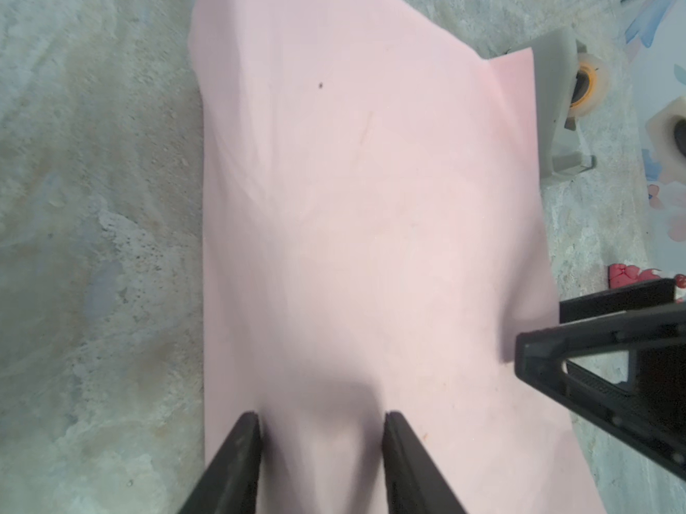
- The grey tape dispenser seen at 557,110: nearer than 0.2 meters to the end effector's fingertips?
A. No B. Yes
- A
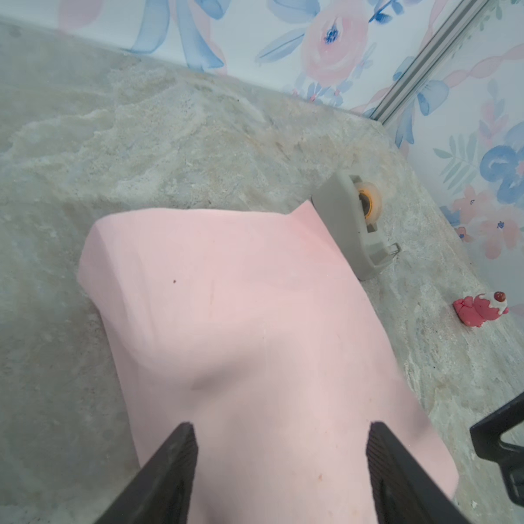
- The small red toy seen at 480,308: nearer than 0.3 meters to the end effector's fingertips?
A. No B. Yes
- A
